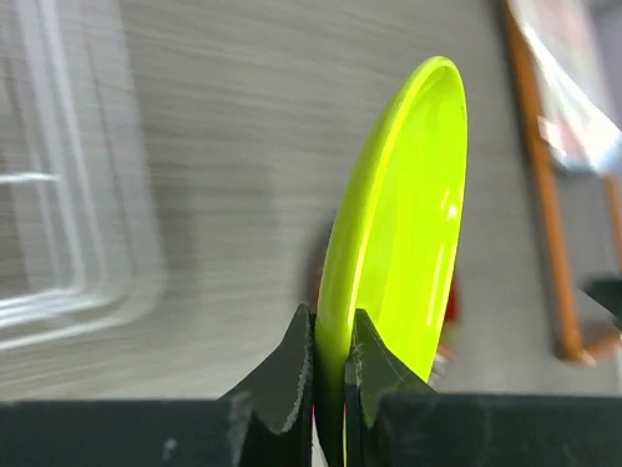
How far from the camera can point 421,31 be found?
49.1 centimetres

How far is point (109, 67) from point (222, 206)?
11.0 cm

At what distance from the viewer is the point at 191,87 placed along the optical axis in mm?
346

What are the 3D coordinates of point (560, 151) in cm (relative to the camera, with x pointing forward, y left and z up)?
(53.9, -28.3, 9.4)

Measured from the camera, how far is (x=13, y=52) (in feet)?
0.95

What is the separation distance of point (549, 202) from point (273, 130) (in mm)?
345

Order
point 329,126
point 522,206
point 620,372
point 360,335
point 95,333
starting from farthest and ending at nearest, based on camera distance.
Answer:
1. point 620,372
2. point 522,206
3. point 329,126
4. point 95,333
5. point 360,335

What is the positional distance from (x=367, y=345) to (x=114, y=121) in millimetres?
266

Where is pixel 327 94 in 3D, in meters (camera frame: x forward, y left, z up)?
(0.412, -0.014, 0.116)

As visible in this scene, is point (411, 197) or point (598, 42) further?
point (598, 42)

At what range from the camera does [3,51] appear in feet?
0.94

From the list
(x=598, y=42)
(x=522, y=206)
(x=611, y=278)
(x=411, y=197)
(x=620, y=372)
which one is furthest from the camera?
(x=598, y=42)

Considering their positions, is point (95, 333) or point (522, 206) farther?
point (522, 206)

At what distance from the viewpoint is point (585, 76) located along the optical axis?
1.920ft

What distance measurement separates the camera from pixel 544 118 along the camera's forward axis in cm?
54.1

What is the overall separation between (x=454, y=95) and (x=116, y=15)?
0.25 m

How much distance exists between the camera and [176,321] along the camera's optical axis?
31.7cm

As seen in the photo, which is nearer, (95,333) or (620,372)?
(95,333)

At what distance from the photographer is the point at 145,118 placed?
325mm

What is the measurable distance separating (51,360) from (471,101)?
453 mm

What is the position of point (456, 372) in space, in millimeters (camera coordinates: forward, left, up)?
(454, -139, -134)

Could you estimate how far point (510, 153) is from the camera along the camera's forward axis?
21.67 inches

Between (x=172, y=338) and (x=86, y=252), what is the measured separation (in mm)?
73
